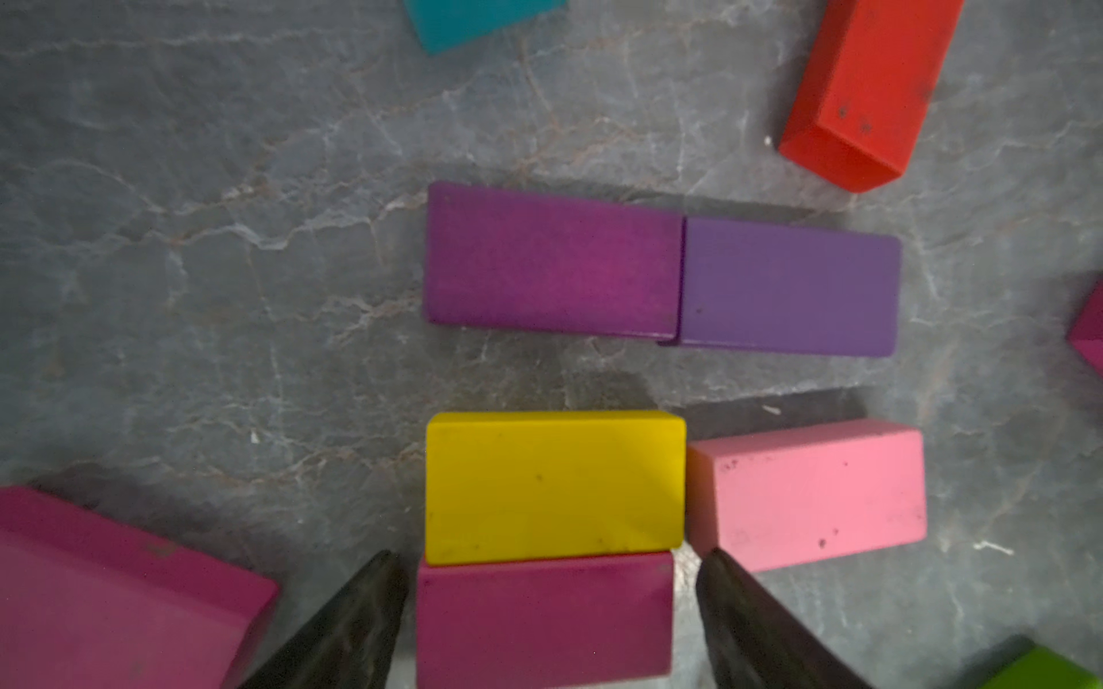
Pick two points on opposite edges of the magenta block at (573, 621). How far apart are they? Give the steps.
Actual size ≈ 5.9 cm
Edges: (417, 627), (673, 618)
Size in pixels = √((673 − 417)² + (627 − 618)²) = 256 px
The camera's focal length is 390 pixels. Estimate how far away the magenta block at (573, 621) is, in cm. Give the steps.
Depth = focal length × actual size ÷ size in pixels = 390 × 5.9 ÷ 256 = 9.0 cm
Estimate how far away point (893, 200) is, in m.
0.116
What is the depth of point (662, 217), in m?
0.091
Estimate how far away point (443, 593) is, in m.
0.085
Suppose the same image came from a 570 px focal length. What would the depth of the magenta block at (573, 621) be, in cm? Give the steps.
Depth = focal length × actual size ÷ size in pixels = 570 × 5.9 ÷ 256 = 13.1 cm
